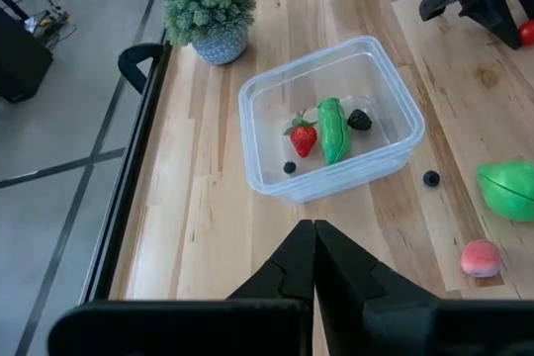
Determine the left-right offset of the tupperware at (330, 118) from the fingertips.
A: left by 0.035 metres
B: right by 0.035 metres
-> B
After going 0.46 metres forward, am I still short of the tupperware at (330, 118)?
A: No
B: Yes
-> A
